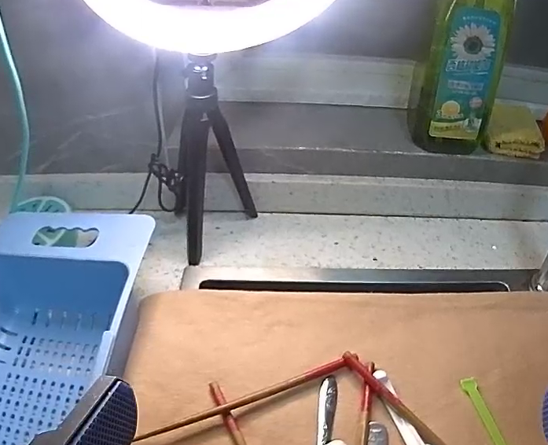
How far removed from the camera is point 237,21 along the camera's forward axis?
1.278 ft

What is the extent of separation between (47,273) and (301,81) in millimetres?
395

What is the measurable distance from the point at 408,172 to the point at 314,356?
275 mm

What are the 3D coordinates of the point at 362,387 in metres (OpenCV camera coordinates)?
(0.068, 0.131, 0.365)

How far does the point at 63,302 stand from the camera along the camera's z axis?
448 millimetres

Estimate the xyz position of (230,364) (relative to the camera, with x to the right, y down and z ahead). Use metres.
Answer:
(-0.037, 0.115, 0.384)

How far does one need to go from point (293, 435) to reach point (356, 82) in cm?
45.7

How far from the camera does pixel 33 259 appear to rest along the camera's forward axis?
1.383 ft

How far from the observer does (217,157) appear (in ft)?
1.83

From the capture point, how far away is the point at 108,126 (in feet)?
1.79

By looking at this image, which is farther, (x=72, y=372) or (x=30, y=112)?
(x=30, y=112)

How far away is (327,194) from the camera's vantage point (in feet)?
1.89

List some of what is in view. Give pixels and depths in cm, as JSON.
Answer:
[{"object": "tripod", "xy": [196, 156], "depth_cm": 47.6}, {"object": "tan cloth", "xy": [507, 336], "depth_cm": 39.0}, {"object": "blue slotted basket", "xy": [20, 359], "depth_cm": 41.5}]

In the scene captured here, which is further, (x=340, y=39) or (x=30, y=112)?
(x=340, y=39)

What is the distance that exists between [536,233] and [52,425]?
0.59 meters

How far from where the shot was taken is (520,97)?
2.108 ft

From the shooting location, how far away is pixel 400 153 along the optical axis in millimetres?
550

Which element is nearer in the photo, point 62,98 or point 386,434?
point 386,434
